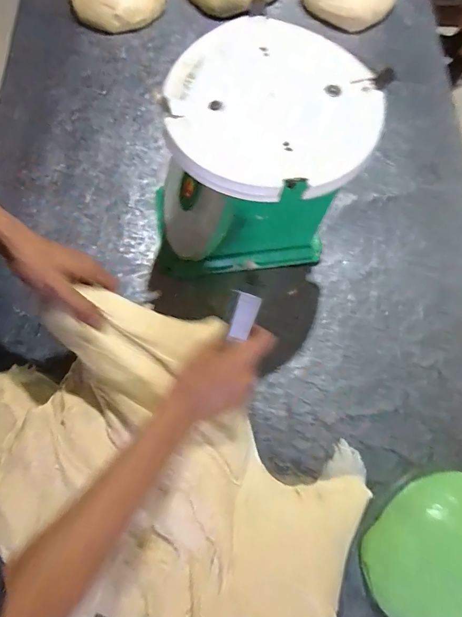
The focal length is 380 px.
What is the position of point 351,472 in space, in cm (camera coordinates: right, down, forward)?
(16.6, 22.7, 56.8)

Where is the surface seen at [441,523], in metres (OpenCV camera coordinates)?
(0.265, 0.269, 0.527)

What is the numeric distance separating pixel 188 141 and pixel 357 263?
39.2 centimetres

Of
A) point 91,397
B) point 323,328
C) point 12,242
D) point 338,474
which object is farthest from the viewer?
point 323,328

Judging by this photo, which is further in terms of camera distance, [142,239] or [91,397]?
[142,239]

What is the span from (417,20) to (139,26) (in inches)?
22.81

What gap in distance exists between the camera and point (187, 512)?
1.560 ft

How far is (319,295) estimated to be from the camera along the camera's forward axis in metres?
0.635

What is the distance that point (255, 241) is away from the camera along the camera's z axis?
23.64 inches

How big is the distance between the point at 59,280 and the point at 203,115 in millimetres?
233

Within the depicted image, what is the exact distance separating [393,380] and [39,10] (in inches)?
38.38

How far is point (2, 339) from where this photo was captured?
0.586 m

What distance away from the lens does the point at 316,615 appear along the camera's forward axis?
493 millimetres

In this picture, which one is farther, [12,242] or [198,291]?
[198,291]

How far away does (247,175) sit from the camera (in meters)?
0.358

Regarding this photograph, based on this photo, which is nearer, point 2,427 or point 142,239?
point 2,427

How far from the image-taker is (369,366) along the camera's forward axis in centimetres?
61.4

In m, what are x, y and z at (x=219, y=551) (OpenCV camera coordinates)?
(-0.016, 0.283, 0.478)

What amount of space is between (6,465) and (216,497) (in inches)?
11.03

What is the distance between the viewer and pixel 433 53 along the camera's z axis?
0.753 m

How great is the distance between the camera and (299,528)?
51.5 cm

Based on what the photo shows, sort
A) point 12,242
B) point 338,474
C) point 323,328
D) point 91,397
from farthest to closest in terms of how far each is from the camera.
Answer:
1. point 323,328
2. point 338,474
3. point 91,397
4. point 12,242

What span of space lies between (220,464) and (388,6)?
899 millimetres
